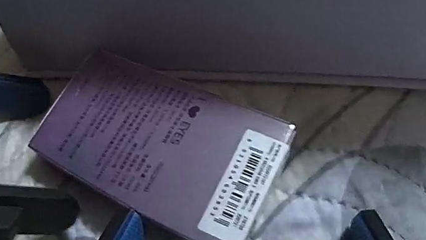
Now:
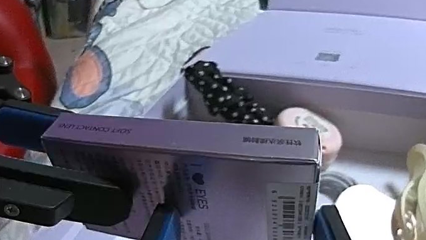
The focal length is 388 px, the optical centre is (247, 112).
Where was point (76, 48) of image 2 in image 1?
out of view
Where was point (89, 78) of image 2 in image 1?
out of view
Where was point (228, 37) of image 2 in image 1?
out of view
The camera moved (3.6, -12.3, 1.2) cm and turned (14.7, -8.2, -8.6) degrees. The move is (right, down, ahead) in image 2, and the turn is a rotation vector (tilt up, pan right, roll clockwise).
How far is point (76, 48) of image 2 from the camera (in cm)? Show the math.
Same point in image 1: out of view, so can't triangulate
Depth ~ 153.1 cm
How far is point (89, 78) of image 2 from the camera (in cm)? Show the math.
Same point in image 1: out of view, so can't triangulate
Depth ~ 37.5 cm
